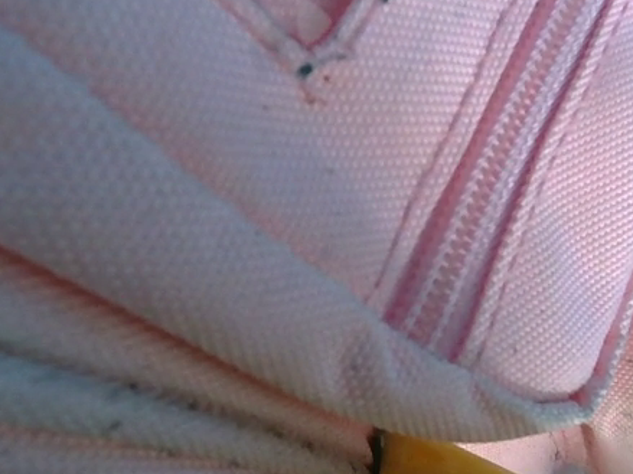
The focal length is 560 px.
Estimate the camera's range to the point at (561, 314). Roughly is fine. Don't use digits. three inches
Need depth of the point at (349, 231) from the camera. Roughly is fine. Don't use digits. three inches
How far away from the viewer does the point at (532, 372) sit? Roughly is fine. Don't use digits. three inches
So how far away from us is the point at (534, 91) in this picture? Roughly is fine. Don't use digits. three inches
If I'm looking through this camera, how far away is the point at (493, 379)? Roughly is fine. Don't use digits. three inches
What's the straight distance from the point at (561, 314) over to the point at (251, 313)? Roughly is fine. Don't use digits. two inches
